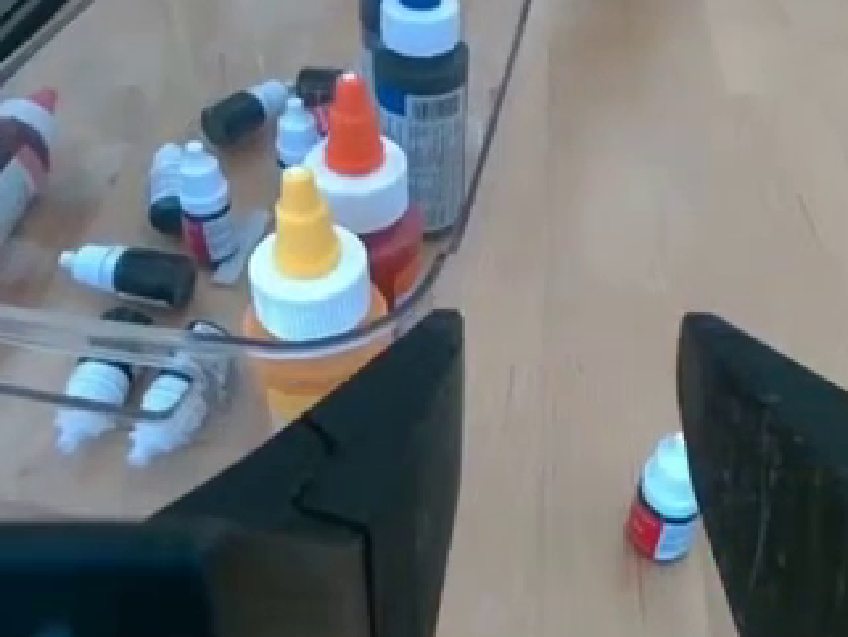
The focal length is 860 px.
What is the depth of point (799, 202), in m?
0.374
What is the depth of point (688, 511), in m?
0.231
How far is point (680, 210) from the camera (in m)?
0.367
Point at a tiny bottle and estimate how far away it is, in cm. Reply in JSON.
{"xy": [207, 199], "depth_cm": 31.5}
